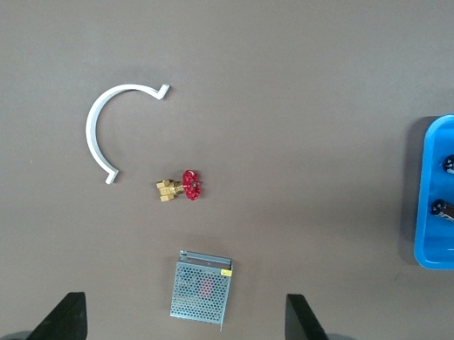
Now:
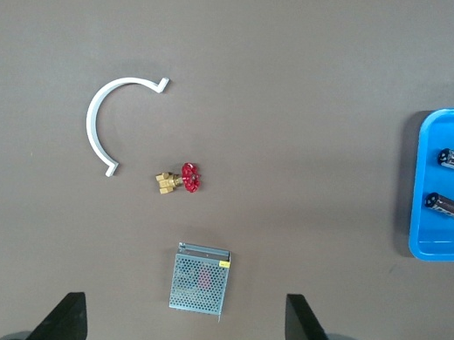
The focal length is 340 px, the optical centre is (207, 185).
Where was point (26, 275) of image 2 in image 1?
[26, 284]
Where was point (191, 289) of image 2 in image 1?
[193, 297]
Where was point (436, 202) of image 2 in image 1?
[442, 209]
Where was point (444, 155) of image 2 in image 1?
[450, 162]
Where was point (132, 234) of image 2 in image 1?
[132, 242]
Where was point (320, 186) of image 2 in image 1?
[324, 193]
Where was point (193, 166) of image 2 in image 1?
[194, 173]
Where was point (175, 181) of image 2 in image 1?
[175, 189]
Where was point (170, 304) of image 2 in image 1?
[171, 313]
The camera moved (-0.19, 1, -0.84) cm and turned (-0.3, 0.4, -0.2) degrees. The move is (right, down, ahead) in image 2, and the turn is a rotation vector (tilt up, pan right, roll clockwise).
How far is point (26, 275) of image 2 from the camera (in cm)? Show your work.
In image 1: (26, 284)
Lens distortion: small
Without the rotation = (26, 284) rotated by (0.3, -0.4, 0.2) degrees = (23, 282)
Parallax in y = 282 - 275 = 7 px, too small to triangulate
Depth by eye ~ 67.5 cm
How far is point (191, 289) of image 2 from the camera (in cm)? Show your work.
In image 1: (193, 297)
Lens distortion: small
Without the rotation = (193, 297) rotated by (0.3, -0.4, 0.2) degrees = (190, 295)
Parallax in y = 295 - 289 = 6 px, too small to triangulate
Depth by eye ~ 63.0 cm
